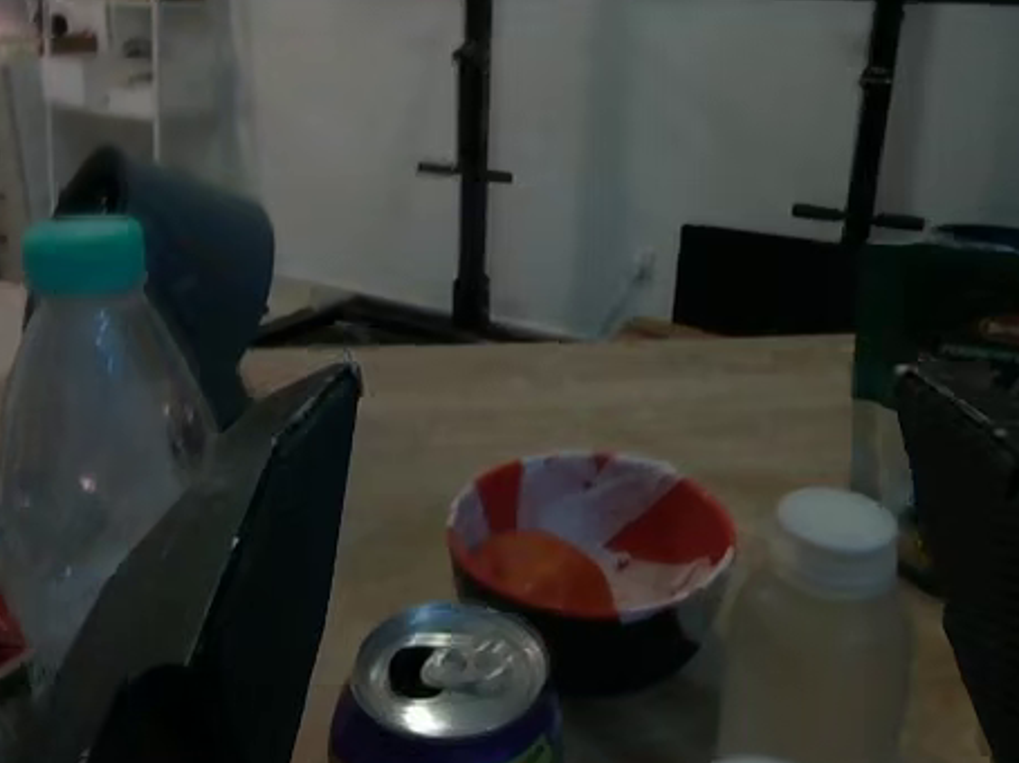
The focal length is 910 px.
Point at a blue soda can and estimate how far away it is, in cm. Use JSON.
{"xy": [450, 721], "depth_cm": 23.1}
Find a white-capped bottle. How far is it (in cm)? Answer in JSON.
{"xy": [804, 627], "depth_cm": 28.6}
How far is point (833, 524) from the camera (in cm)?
29.1
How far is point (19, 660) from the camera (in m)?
0.282
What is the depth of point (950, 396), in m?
0.095
